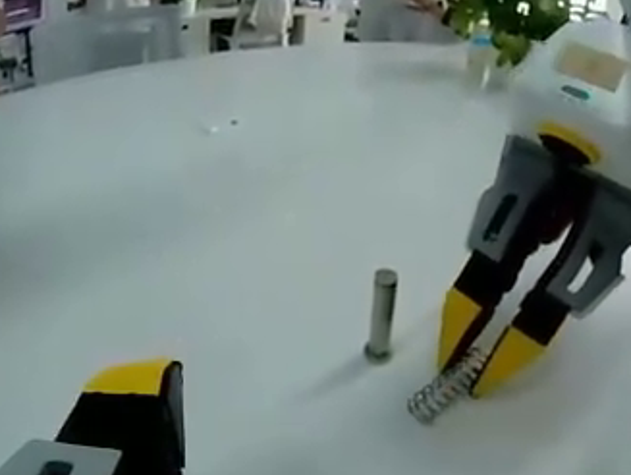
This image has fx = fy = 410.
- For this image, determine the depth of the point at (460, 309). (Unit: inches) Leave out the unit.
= 7.7
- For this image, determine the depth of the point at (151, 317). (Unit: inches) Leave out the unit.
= 9.8
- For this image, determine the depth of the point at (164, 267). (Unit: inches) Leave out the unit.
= 11.5
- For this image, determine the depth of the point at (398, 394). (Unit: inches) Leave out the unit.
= 8.0
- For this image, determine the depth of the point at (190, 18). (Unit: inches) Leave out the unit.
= 97.5
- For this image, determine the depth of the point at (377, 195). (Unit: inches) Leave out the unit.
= 15.0
